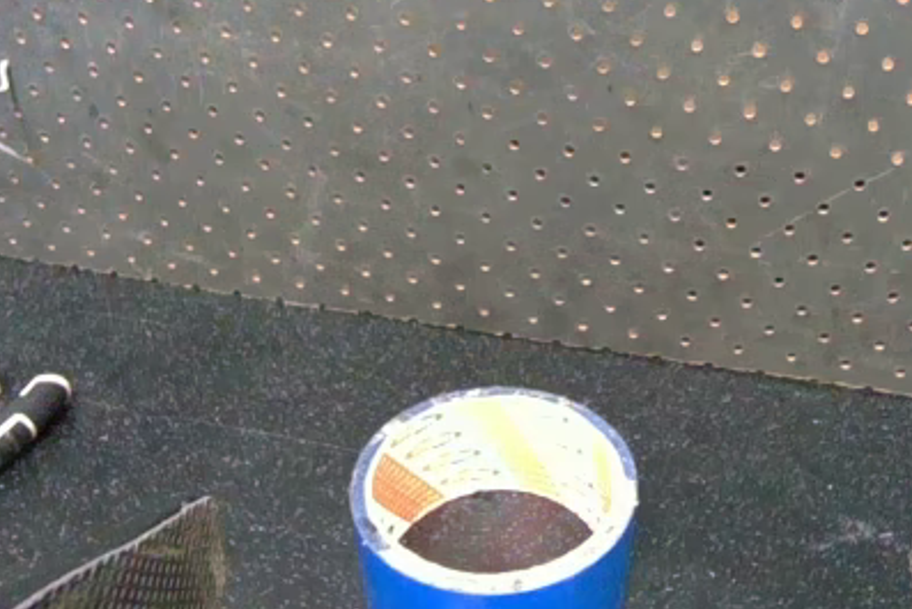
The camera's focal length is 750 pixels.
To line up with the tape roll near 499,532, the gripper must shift left.
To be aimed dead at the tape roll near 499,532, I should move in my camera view down.
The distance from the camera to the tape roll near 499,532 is 11 inches.
